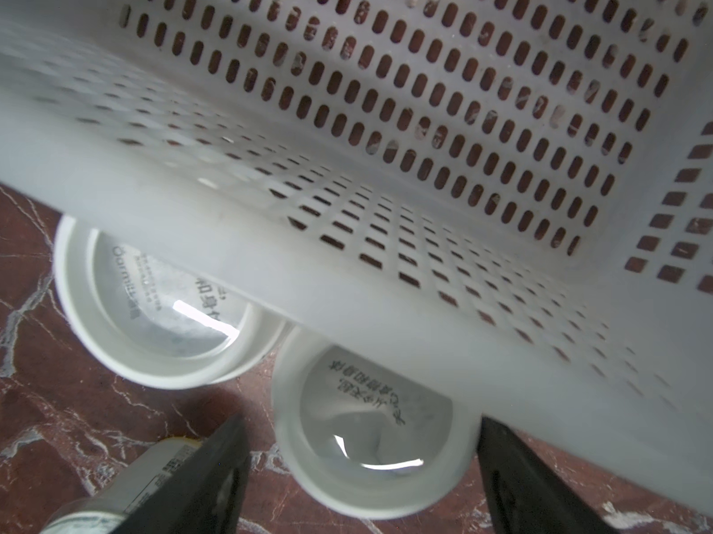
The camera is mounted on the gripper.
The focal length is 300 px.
The image puts pixel x=312, y=35 at a depth of 145mm.
Going straight from pixel x=26, y=281 to pixel x=540, y=242 covers 287mm.
Pixel x=26, y=281 is at a depth of 175mm.
Straight-line distance, pixel x=440, y=482 to pixel x=510, y=345: 55mm.
From the camera, pixel x=12, y=470 is more distant than pixel x=633, y=48 by 56mm.
The depth gap between pixel x=510, y=345 and the farther pixel x=540, y=242 is 91mm.
From the look of it, pixel x=440, y=482 is 92mm from the camera.
As the crow flies, pixel x=12, y=470 to pixel x=312, y=35 is 303mm.
